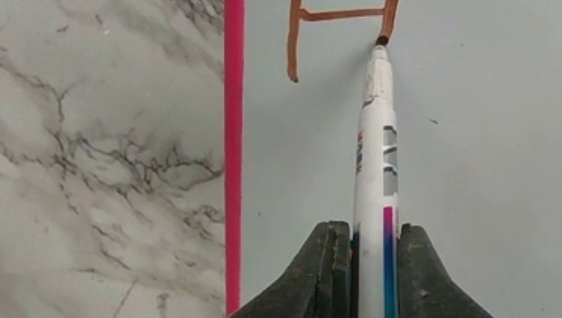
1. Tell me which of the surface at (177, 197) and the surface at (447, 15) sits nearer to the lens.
the surface at (447, 15)
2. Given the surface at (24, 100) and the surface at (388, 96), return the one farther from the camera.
the surface at (24, 100)
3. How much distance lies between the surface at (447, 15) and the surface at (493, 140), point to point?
~5.0 centimeters
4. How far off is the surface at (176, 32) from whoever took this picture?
~39.2 centimeters
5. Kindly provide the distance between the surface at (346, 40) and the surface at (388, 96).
~3.0 centimeters
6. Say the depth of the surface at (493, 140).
~21.7 centimeters
